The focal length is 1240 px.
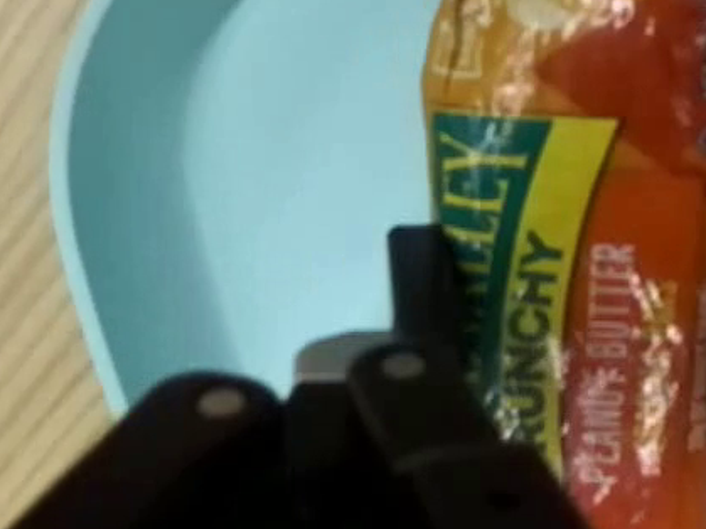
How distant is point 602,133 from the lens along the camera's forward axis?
0.508ft

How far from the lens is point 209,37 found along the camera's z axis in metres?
0.24

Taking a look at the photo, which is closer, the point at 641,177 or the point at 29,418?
the point at 641,177

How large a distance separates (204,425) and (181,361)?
14.0cm

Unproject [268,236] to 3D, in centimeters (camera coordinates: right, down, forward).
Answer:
(-1.7, -0.6, 24.9)

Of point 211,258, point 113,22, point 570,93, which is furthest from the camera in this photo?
point 211,258

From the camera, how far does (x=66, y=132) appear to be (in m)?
0.23

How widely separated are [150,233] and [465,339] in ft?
0.35

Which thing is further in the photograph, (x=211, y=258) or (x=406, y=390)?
(x=211, y=258)

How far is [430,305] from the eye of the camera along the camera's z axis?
14.3 cm

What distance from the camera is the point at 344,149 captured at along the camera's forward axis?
0.24m

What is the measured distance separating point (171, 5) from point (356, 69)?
0.122ft

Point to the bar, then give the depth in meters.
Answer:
[600,64], 0.153 meters

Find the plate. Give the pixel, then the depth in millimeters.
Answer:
(304, 152), 243 millimeters

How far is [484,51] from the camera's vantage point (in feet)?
0.52

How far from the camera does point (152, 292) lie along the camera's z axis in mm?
251

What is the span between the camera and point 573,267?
0.16 metres

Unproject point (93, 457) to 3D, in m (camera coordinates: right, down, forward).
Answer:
(-0.024, 0.017, 0.113)
